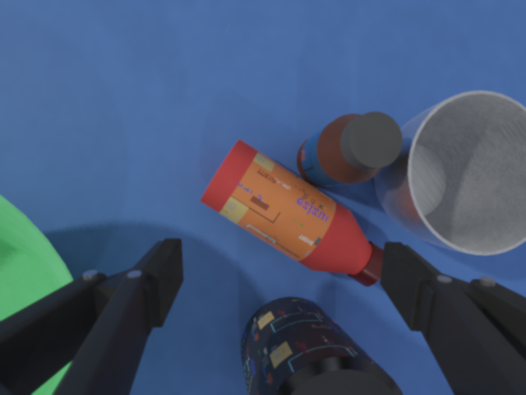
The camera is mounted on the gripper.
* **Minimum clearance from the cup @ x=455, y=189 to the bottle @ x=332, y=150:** 6 mm
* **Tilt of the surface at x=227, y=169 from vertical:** 89 deg
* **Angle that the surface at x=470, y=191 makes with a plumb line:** 21 deg
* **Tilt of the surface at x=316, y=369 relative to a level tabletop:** 45 deg
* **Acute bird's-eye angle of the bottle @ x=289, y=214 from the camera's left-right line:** 32 deg
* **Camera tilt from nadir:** 8 deg
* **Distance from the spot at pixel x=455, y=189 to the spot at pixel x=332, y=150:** 139 mm
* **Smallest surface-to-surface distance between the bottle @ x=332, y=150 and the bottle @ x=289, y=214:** 6 mm
